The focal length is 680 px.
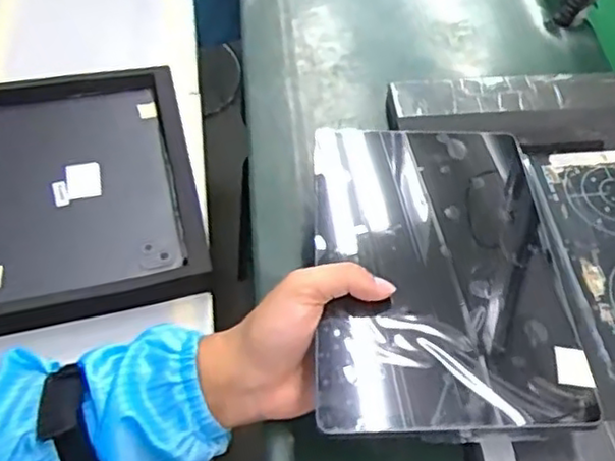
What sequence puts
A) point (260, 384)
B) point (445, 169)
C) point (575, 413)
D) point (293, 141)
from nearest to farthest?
point (575, 413) → point (260, 384) → point (445, 169) → point (293, 141)

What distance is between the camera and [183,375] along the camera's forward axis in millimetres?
435

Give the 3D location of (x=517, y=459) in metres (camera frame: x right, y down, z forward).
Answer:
(0.133, 0.145, 0.429)

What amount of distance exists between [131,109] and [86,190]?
0.12 m

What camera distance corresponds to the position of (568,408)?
393 mm

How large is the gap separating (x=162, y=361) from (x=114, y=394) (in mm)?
33

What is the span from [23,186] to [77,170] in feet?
0.17

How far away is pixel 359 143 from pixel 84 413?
269 mm

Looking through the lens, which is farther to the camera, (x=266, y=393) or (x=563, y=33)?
(x=563, y=33)

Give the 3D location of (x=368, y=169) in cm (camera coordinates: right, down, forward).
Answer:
(4.7, -4.7, 51.8)

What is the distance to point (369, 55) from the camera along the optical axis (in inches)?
26.86

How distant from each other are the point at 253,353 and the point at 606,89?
438 millimetres

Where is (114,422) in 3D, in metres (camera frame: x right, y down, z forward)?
(-0.111, 0.111, 0.420)

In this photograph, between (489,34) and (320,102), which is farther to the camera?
(489,34)

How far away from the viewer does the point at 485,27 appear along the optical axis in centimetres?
72.8

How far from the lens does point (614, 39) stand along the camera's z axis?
3.530 ft

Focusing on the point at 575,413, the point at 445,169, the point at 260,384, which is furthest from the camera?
the point at 445,169

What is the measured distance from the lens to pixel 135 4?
3.450ft

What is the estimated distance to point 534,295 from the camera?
1.441 ft

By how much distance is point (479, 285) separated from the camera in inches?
17.70

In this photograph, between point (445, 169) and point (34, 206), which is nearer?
point (445, 169)

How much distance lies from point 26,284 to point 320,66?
13.13 inches

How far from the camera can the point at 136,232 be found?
26.17 inches
